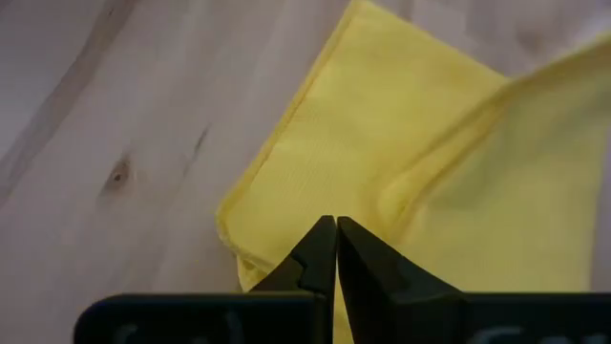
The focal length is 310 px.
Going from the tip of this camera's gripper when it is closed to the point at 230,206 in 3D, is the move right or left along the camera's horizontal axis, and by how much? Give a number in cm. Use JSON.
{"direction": "left", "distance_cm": 4.8}

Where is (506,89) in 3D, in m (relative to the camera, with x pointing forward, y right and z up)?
(0.185, 0.120, 0.052)

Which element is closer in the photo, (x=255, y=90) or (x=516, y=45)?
(x=255, y=90)

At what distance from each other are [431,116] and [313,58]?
0.079 m

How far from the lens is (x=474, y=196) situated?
158mm

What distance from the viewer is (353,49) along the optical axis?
7.16 inches

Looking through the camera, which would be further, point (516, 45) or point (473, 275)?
point (516, 45)

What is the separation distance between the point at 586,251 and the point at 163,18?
0.896 ft

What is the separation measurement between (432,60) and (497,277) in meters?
0.127

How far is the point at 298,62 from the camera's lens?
189 mm

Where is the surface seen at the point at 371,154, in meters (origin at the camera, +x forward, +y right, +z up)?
(0.157, 0.032, 0.011)

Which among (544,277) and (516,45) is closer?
(544,277)

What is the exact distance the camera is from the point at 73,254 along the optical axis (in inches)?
5.10

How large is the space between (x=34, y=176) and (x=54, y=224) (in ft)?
0.081

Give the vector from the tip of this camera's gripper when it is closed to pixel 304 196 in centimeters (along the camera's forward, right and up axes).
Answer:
(3.4, -1.2, 0.9)

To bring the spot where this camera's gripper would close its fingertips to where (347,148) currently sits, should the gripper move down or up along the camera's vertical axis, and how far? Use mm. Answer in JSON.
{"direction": "up", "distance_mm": 32}

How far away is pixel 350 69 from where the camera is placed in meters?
0.176

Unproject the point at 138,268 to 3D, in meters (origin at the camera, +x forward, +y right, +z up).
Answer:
(0.133, -0.073, -0.040)

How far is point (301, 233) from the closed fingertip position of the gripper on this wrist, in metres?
0.032

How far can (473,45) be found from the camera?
22.8cm

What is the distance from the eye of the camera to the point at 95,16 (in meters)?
0.170

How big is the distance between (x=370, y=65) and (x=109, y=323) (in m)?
0.175

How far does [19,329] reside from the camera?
0.118 meters

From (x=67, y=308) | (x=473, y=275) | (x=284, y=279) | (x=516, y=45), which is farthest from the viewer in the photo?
(x=516, y=45)

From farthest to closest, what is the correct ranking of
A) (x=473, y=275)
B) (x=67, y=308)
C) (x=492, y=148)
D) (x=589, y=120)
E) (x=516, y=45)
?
1. (x=516, y=45)
2. (x=589, y=120)
3. (x=492, y=148)
4. (x=473, y=275)
5. (x=67, y=308)

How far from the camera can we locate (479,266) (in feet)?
0.489

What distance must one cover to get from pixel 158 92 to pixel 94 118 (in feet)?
0.107
